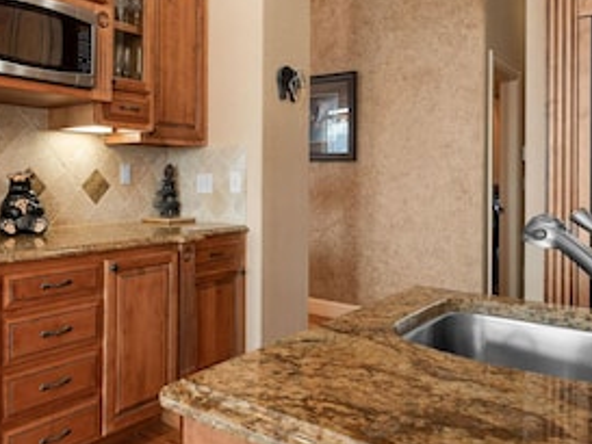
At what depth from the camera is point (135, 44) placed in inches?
106

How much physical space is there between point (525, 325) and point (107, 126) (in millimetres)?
1931

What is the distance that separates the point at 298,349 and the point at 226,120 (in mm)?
2378

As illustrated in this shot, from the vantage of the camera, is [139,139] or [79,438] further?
[139,139]

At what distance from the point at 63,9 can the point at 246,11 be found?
1.17 meters

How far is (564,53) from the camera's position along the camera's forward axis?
7.28 ft

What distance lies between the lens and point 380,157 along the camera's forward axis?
15.3 feet

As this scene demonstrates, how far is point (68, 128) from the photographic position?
2614 millimetres

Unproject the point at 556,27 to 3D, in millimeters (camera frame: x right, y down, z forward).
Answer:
(892, -706, 2236)

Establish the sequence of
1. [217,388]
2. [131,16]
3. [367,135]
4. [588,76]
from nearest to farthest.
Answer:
[217,388] < [588,76] < [131,16] < [367,135]

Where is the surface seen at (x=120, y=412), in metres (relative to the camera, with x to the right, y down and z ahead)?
(-0.75, 0.80, 2.41)

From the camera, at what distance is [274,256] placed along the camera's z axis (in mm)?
3208

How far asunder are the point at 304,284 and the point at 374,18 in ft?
7.55

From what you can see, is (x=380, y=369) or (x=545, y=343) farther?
(x=545, y=343)

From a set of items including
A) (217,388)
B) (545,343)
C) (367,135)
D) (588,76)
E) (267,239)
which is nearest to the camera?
(217,388)

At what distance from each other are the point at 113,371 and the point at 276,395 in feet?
5.92

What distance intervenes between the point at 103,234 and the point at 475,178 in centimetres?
275

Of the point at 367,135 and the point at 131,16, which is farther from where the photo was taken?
the point at 367,135

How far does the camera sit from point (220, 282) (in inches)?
116

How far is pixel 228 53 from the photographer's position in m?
3.13

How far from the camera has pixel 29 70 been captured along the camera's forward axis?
2017 mm

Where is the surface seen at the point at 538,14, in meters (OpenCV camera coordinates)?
(0.99, -0.90, 2.65)

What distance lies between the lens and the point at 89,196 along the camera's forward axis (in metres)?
2.91
